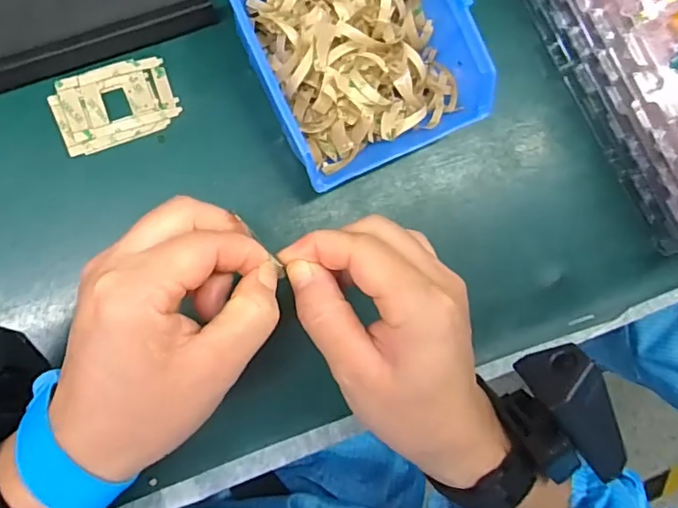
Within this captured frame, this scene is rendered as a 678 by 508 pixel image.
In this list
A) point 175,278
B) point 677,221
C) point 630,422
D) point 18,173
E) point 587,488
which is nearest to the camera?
point 175,278

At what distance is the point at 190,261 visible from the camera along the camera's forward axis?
207 mm

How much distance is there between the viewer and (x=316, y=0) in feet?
1.012

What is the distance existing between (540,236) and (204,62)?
0.836 feet

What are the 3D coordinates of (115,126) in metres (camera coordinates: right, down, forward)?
(-0.140, -0.080, 0.333)

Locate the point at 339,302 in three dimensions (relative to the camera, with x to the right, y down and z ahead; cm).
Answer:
(0.0, 2.0, 22.7)

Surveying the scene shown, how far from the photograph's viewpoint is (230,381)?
0.212 metres

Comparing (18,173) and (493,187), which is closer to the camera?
(18,173)

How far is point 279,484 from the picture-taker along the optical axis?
1.315ft

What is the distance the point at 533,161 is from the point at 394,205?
0.106m

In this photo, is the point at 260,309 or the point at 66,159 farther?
the point at 66,159

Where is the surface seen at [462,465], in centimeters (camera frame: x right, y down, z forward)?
(5.4, 9.2, 24.1)

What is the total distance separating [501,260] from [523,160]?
7.2cm

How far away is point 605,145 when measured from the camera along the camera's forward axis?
1.255 ft

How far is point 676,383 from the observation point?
0.644 metres

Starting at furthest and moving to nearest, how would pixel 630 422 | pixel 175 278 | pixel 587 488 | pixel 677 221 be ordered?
pixel 630 422 → pixel 677 221 → pixel 587 488 → pixel 175 278

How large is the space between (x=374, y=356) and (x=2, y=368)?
16.6 cm

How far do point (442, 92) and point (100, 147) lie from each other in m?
0.217

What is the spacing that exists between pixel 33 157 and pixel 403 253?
24.0cm

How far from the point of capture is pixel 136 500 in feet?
1.072

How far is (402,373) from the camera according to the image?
0.220m

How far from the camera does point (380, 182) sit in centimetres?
36.3

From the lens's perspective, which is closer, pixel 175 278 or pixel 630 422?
pixel 175 278
